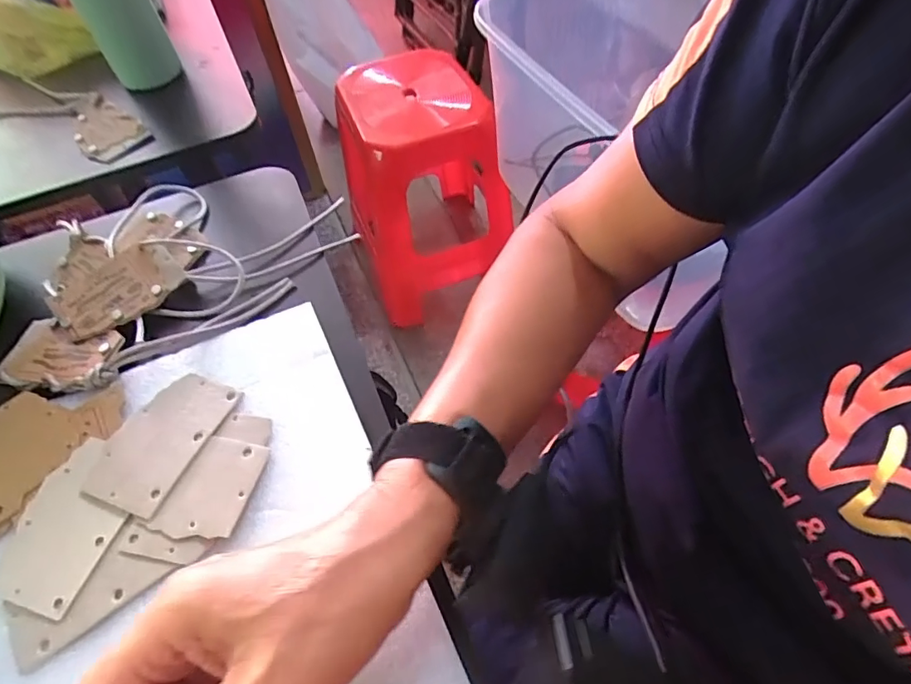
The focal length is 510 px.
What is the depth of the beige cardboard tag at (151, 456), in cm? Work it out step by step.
Endpoints: (207, 378), (110, 505)
Actual span ≈ 9.4 cm
Span in the image = √((207 - 110)² + (505 - 378)²) = 160 px
Depth = focal length × actual span / span in the image = 510 × 9.4 / 160 = 30.0 cm
